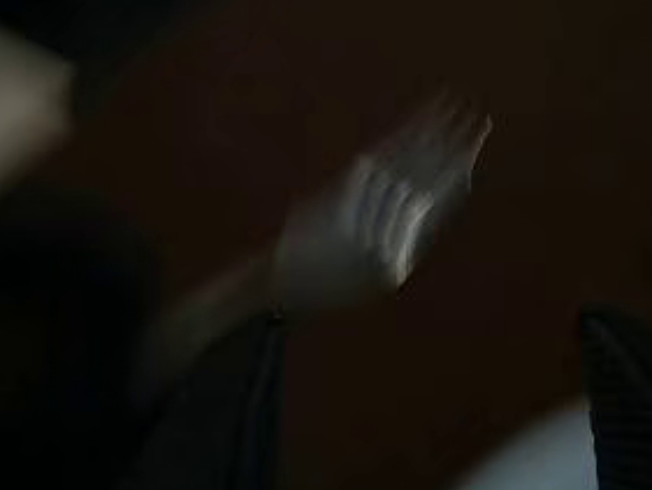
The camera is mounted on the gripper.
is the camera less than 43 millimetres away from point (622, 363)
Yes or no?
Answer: No
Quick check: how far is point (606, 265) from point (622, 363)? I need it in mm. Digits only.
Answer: 167
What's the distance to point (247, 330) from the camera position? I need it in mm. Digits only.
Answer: 98
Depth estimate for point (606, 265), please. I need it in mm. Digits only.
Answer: 255
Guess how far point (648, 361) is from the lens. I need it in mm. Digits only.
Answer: 93
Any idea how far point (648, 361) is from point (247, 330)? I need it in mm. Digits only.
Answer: 40
